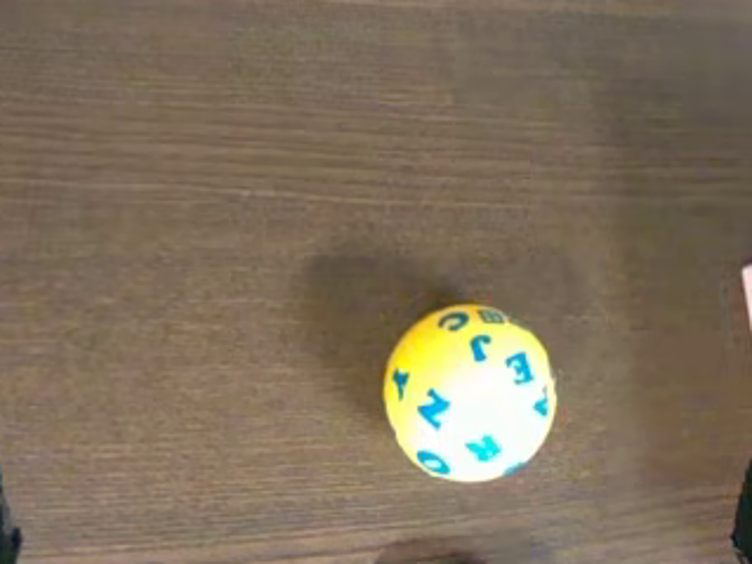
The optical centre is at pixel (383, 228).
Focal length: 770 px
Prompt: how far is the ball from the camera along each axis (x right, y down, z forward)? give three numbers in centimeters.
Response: (3.0, 6.0, 27.0)

